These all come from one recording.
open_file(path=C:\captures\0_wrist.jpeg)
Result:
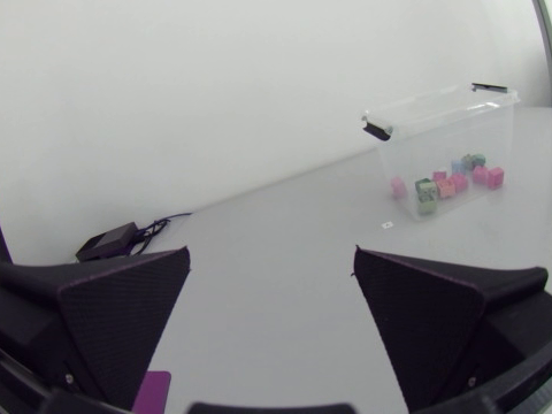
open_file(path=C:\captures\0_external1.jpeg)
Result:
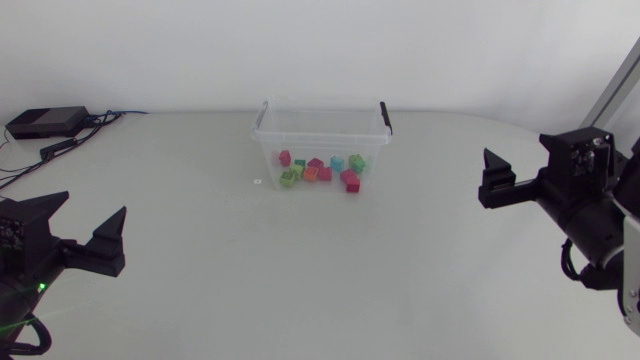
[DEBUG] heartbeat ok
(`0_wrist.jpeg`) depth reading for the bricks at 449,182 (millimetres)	359
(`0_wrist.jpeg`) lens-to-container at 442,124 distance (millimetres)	289
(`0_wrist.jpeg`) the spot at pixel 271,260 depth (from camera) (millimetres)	462
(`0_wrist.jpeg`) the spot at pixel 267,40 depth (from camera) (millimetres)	611
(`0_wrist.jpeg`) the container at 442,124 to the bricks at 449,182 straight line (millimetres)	115
